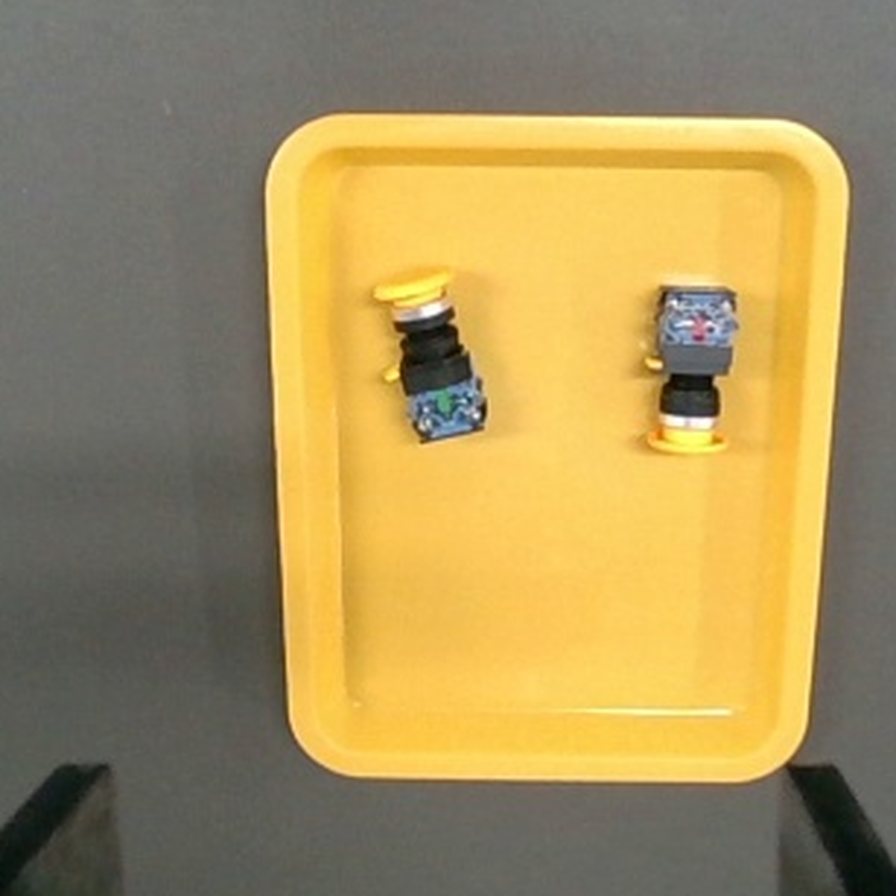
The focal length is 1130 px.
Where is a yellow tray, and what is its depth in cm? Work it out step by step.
Position in the image: (541, 593)
Edges: (549, 778), (557, 119)
Span in pixels = √((557 - 549)² + (778 - 119)²) = 659 px
True span ≈ 33.3 cm
Depth = focal length × true span / span in pixels = 1130 × 33.3 / 659 = 57.1 cm
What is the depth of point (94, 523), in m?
0.59
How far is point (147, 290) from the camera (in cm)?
55.8
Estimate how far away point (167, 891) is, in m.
0.64
